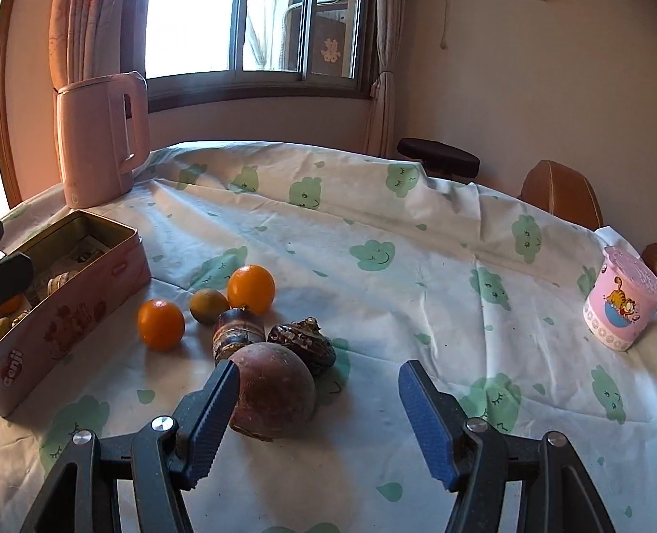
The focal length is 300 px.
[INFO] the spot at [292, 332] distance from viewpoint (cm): 16.5
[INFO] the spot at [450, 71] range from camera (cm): 183.7
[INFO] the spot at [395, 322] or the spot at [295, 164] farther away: spot at [295, 164]
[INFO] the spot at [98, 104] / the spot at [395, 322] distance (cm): 49.5
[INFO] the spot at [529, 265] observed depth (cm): 29.6
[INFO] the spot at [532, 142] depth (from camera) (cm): 170.3
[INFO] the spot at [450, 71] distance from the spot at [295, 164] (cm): 227.7
